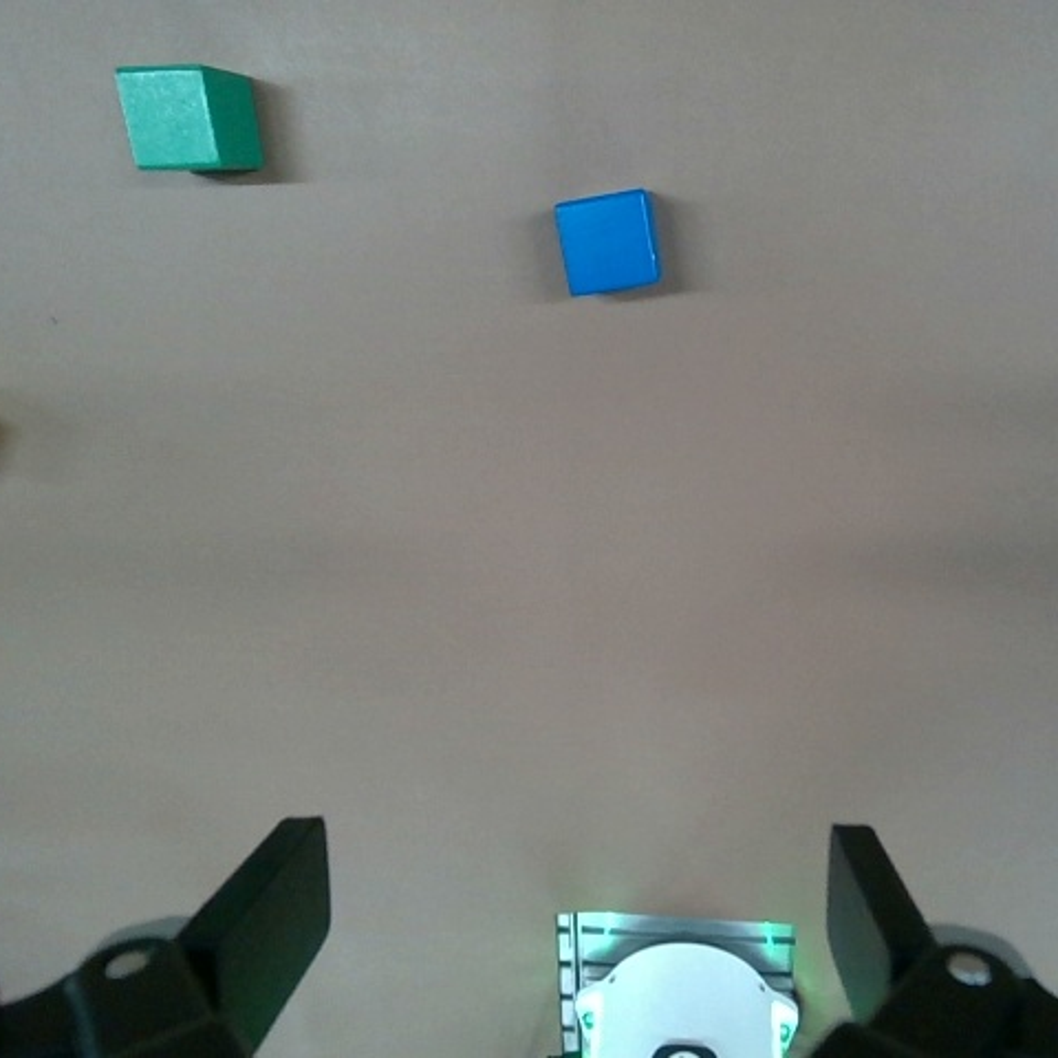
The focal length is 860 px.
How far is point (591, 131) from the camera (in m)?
0.482
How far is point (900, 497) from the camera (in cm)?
54.9
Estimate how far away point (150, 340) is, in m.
0.546
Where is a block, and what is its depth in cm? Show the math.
Position in the image: (190, 115)
Endpoints: (189, 65), (189, 170)
Apparent size = 170 - 65 = 105 px
Actual size ~ 5.2 cm
Distance from the camera = focal length * actual size / apparent size = 860 * 5.2 / 105 = 42.6 cm
